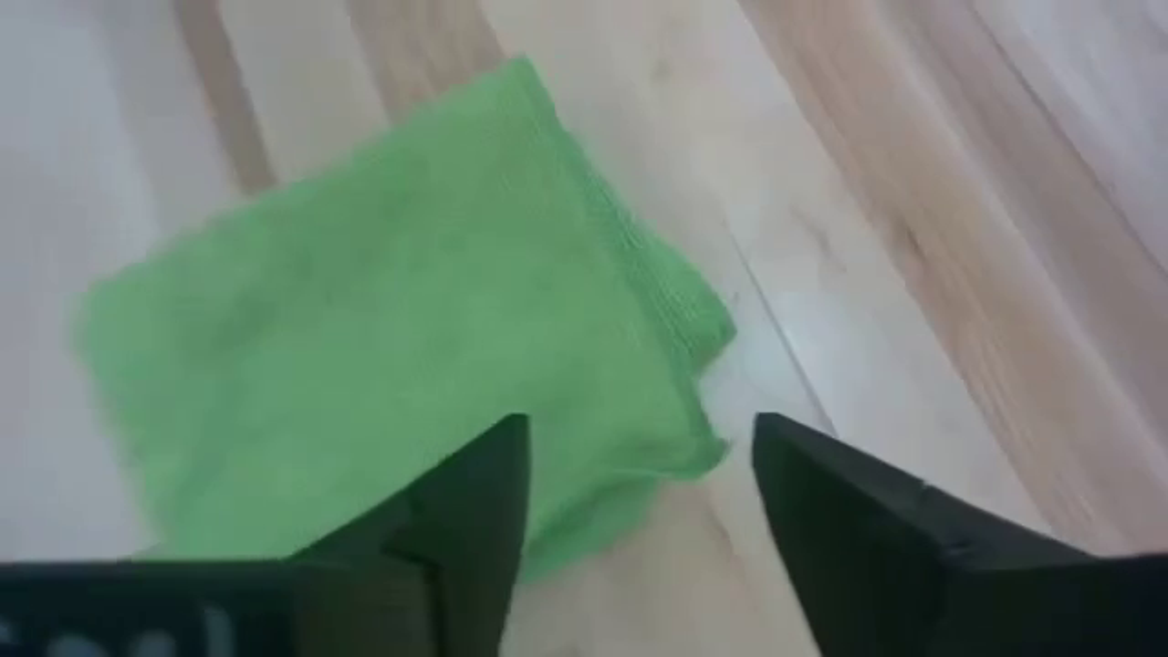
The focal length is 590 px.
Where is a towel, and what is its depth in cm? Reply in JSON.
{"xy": [440, 291], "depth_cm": 19.5}
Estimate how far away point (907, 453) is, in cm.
18.5
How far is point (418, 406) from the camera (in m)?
0.187
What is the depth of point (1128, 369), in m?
0.190
